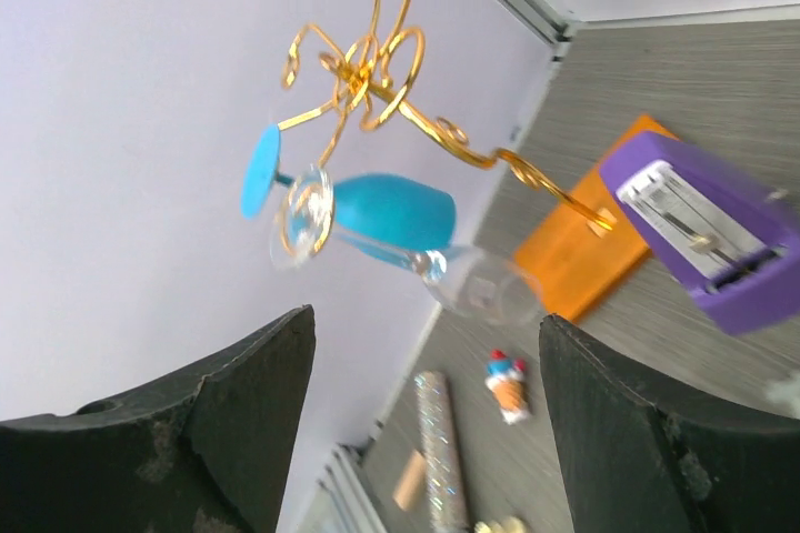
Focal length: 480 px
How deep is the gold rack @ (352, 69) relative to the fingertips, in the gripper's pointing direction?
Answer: 22.7 cm.
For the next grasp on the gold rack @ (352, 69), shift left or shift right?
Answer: Left.
